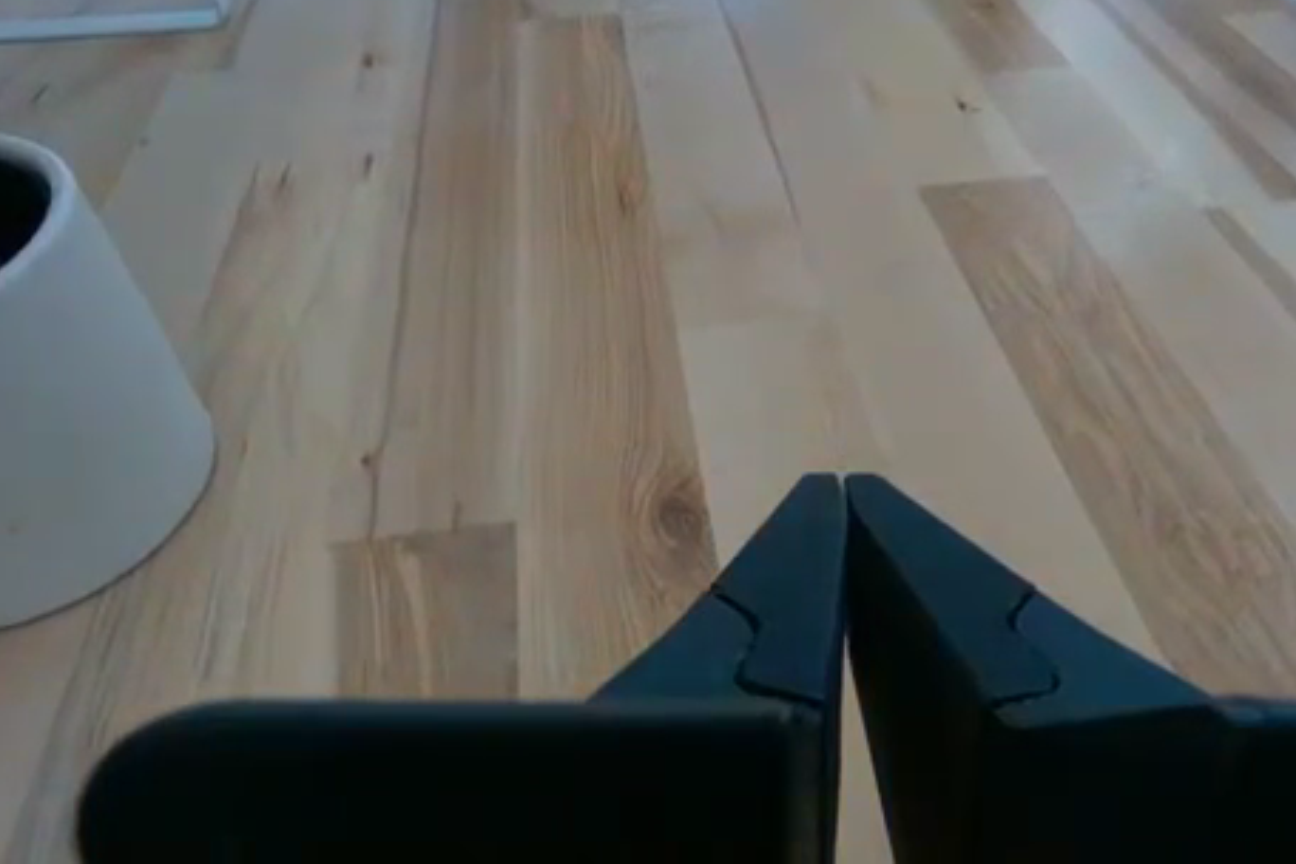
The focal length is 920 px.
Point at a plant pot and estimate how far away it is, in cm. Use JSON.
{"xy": [27, 413], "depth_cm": 17.0}
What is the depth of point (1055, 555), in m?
0.214
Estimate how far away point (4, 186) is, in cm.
19.1
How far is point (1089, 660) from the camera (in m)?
0.063
